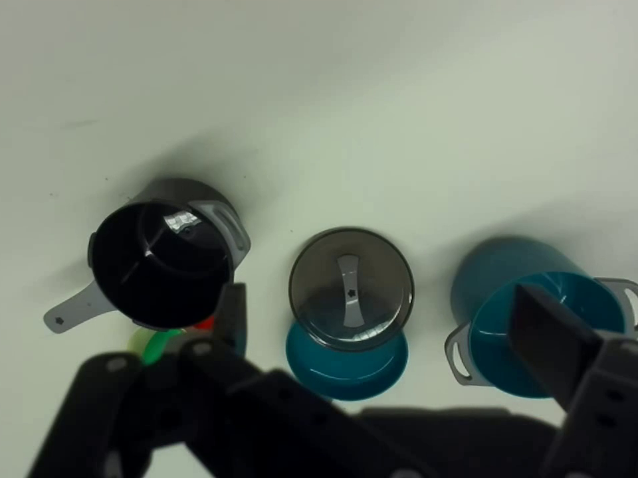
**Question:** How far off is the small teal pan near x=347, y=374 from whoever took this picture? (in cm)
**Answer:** 49.4 cm

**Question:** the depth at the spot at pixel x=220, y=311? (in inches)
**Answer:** 5.3 in

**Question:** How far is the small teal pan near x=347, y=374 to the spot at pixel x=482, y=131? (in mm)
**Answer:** 261 mm

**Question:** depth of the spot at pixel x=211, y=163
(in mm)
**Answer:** 429 mm

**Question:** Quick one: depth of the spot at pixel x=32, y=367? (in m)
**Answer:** 0.517 m

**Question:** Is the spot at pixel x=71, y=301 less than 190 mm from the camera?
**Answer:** no

